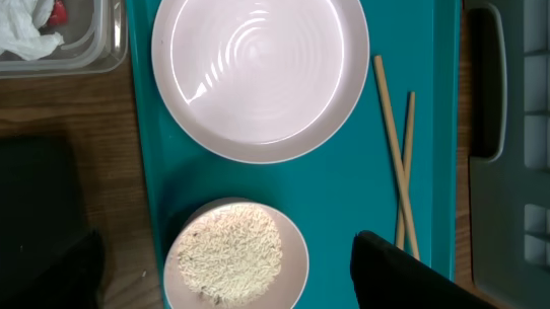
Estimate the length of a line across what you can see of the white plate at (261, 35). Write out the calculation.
Real span ≈ 18.7 cm
Opposite edges: (152, 53), (368, 53)
Span in pixels = 368 - 152 = 216 px
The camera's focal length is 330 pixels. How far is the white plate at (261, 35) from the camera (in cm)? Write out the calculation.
Depth = focal length · real span / span in pixels = 330 · 18.7 / 216 = 28.6 cm
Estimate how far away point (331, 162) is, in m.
0.321
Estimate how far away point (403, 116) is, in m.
0.330
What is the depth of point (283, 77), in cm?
29.5
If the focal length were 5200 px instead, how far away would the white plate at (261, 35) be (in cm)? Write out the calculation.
Depth = focal length · real span / span in pixels = 5200 · 18.7 / 216 = 450.2 cm
